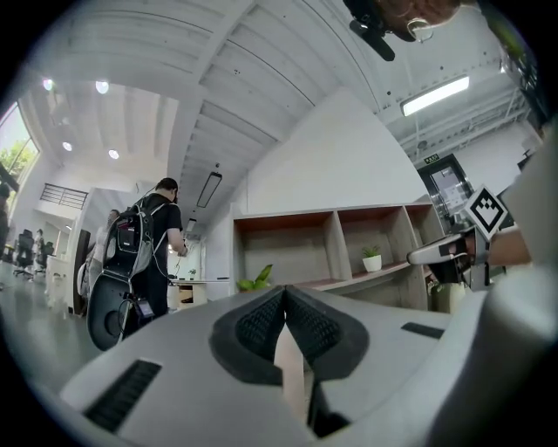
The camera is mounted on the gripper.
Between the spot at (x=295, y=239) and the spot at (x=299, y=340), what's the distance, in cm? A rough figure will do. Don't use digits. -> Forty-one centimetres
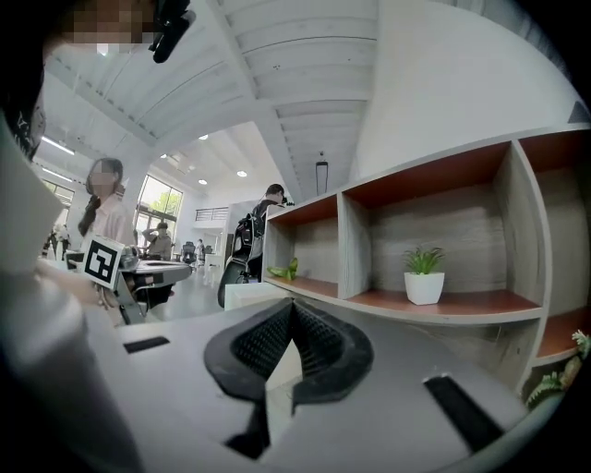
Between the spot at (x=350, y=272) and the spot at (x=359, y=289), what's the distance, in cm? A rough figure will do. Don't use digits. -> Six centimetres
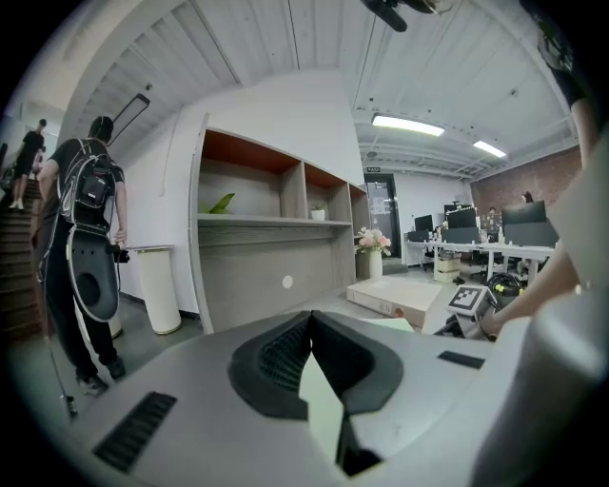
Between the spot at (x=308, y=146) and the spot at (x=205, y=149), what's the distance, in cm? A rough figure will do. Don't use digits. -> Ninety centimetres
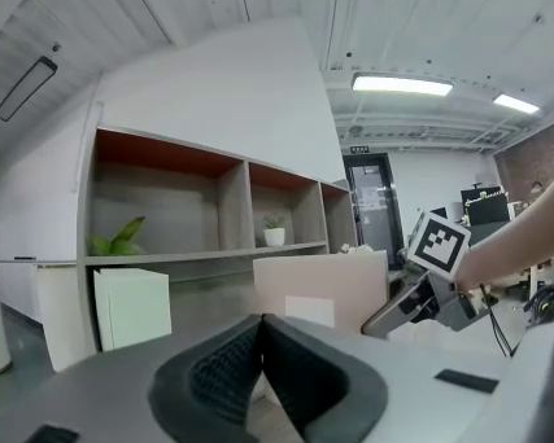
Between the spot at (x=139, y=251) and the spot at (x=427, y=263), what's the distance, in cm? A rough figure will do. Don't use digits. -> Forty-three centimetres
